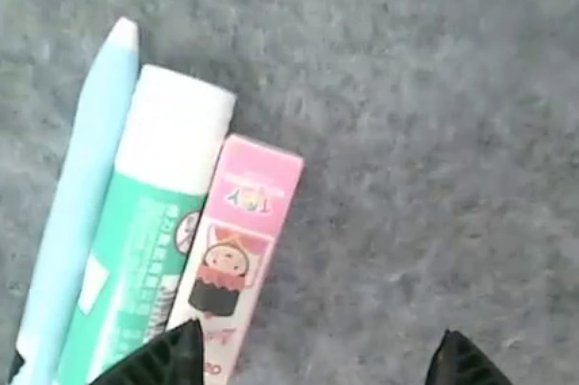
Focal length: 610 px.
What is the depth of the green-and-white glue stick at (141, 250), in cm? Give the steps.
Actual size ≈ 2.0 cm
Edge pixels: (95, 236), (184, 264)
Size in the image = √((184 - 95)² + (264 - 236)²) = 93 px
Depth = focal length × actual size / size in the image = 610 × 2.0 / 93 = 13.1 cm
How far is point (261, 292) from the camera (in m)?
0.145
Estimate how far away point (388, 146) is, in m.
0.141
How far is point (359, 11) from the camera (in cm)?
13.6
